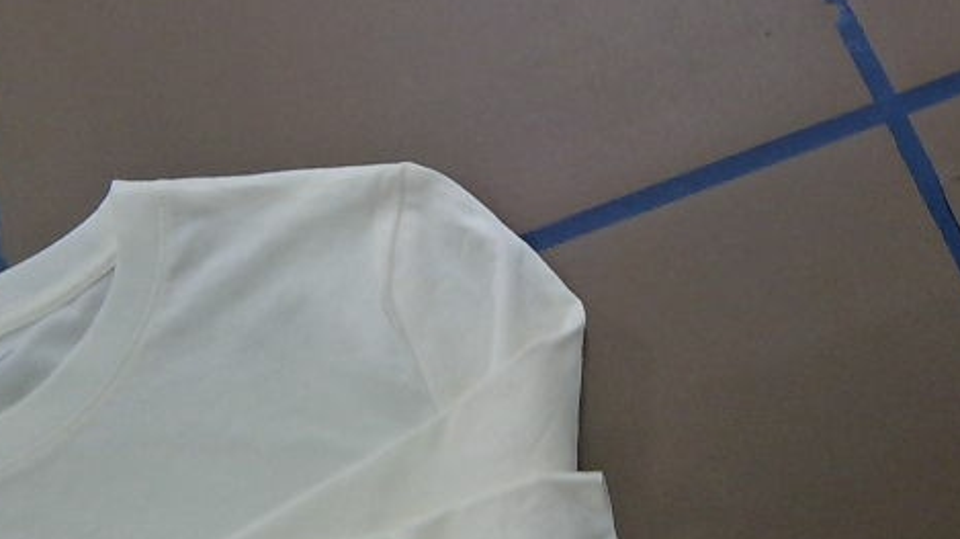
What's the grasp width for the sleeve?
That'd be about 6.5 centimeters.
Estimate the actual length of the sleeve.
My estimate is 10.0 centimeters.
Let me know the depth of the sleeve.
It's 39.4 centimeters away.
